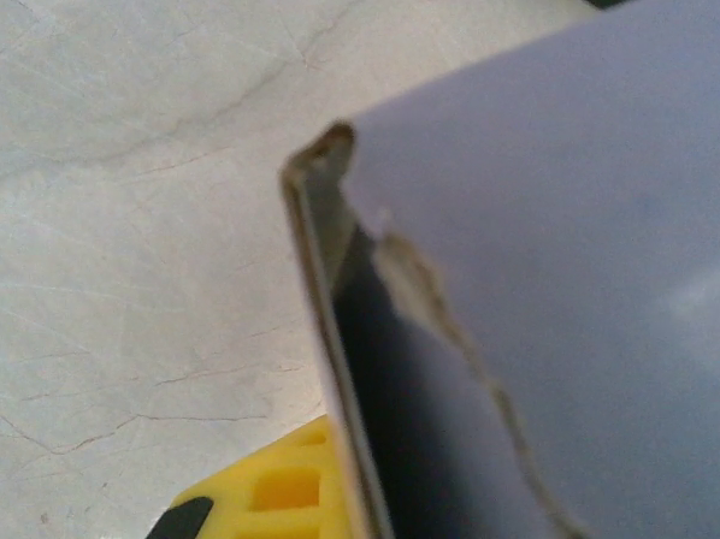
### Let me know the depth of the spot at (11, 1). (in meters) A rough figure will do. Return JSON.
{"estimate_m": 0.19}

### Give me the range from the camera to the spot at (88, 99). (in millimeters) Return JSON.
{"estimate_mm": 203}

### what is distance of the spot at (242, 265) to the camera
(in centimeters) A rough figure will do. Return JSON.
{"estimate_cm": 23}

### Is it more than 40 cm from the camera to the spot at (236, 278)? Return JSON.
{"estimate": false}

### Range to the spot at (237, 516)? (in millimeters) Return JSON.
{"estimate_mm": 60}

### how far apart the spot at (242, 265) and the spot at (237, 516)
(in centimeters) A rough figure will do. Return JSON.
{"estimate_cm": 18}

